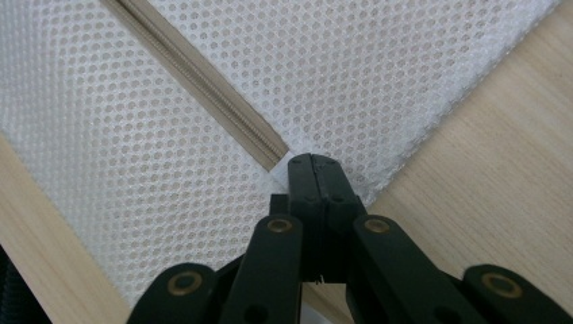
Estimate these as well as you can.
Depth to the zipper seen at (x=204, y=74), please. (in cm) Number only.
12.1

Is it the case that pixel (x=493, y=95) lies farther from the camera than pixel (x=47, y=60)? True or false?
false

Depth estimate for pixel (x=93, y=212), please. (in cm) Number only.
12.6

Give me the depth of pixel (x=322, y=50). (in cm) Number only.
11.5

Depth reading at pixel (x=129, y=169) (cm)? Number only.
12.4

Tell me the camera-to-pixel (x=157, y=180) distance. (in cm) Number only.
12.2

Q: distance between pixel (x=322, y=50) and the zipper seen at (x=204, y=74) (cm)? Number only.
4.9

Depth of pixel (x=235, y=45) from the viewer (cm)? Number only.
12.0

